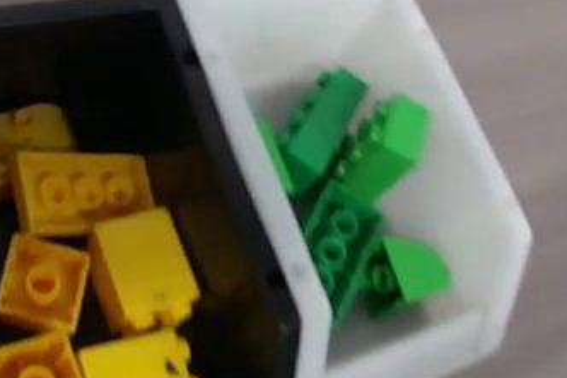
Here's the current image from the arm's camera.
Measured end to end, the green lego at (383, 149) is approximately 2.0 inches.
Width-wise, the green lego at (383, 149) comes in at 1.2 inches.
